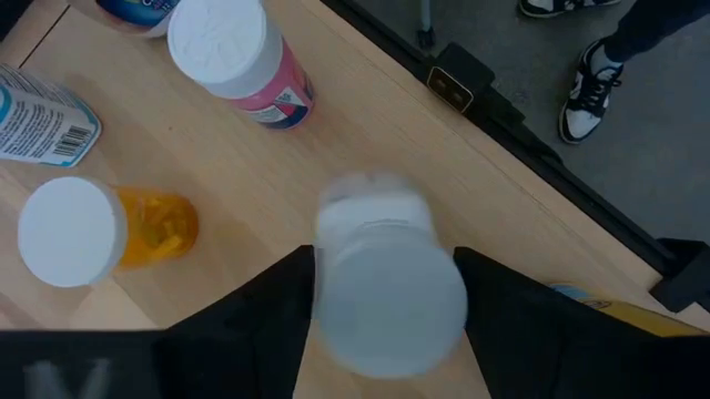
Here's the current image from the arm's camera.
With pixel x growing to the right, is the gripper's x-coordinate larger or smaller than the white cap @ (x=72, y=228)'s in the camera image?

larger

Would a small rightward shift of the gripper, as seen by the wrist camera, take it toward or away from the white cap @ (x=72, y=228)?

away from

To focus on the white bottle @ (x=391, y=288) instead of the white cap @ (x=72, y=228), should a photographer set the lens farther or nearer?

nearer

